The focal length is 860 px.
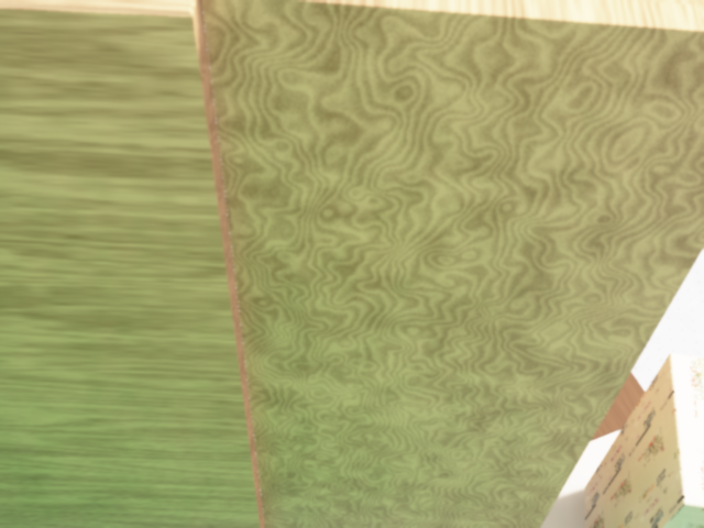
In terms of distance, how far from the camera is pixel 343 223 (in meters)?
0.301

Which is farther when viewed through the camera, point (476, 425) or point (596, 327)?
point (476, 425)

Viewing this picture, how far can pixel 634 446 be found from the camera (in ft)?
1.707

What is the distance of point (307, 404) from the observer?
0.409 meters

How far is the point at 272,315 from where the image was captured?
0.350 meters

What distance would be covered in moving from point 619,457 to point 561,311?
0.254 m

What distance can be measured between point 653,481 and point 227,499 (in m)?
0.238

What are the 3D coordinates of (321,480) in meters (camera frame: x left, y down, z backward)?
(0.017, 0.120, -0.479)

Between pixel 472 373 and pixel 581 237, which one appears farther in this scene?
pixel 472 373

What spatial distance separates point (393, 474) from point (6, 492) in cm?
21.9

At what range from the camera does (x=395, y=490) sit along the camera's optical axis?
1.582ft

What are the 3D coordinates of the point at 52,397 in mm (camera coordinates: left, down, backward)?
(138, 61, -395)

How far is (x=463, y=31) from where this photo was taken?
0.765ft

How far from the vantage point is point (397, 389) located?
0.392 metres

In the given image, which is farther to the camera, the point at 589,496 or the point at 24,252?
the point at 589,496

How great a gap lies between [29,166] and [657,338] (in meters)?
1.364

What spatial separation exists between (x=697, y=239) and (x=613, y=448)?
306mm

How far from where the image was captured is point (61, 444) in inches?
17.12

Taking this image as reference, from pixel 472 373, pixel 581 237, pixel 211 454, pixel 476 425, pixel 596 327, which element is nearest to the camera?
pixel 581 237

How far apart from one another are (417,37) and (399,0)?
0.037 ft

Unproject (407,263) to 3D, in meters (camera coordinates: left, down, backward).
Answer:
(-0.020, 0.000, -0.317)

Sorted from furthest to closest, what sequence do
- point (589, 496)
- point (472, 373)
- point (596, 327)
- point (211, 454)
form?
point (589, 496) > point (211, 454) > point (472, 373) > point (596, 327)

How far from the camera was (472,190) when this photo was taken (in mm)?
283
